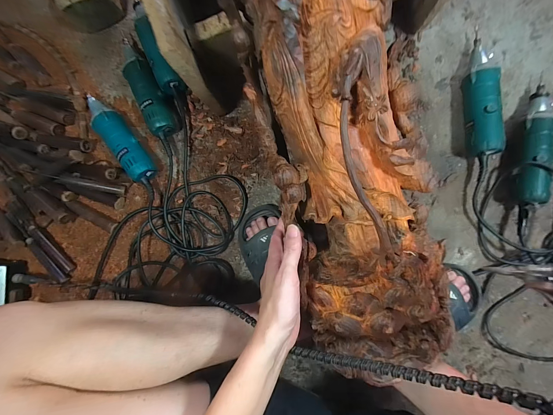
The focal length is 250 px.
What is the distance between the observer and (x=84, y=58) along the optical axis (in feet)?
1.777

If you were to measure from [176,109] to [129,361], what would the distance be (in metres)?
0.438

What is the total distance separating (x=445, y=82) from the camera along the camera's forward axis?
1.587 feet

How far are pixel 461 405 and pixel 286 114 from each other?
376 millimetres

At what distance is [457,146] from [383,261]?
352mm

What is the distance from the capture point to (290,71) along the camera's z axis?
0.249m

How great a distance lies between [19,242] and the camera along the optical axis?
20.18 inches

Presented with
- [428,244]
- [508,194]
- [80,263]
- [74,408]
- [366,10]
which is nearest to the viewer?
[74,408]

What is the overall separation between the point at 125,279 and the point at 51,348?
0.330 meters

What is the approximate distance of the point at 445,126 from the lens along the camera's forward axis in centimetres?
48.5

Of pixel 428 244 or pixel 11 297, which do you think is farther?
pixel 11 297

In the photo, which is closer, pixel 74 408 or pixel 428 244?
pixel 74 408

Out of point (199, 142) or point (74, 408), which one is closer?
point (74, 408)

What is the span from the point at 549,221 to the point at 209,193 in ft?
2.107

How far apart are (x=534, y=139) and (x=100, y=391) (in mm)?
697

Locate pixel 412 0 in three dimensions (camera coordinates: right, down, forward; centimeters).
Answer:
(24.0, -36.5, 44.5)

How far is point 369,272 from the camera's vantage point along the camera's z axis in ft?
1.031

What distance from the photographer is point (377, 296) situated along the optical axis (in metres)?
0.291

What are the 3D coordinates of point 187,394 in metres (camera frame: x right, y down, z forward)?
(-0.106, 0.223, 0.302)

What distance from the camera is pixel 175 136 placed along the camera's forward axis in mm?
520

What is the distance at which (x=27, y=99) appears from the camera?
0.531 meters

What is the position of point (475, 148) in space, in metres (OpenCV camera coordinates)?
(0.349, -0.103, 0.444)

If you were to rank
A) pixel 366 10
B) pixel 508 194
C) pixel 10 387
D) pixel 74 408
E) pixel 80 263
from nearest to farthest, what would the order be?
pixel 10 387 → pixel 74 408 → pixel 366 10 → pixel 508 194 → pixel 80 263
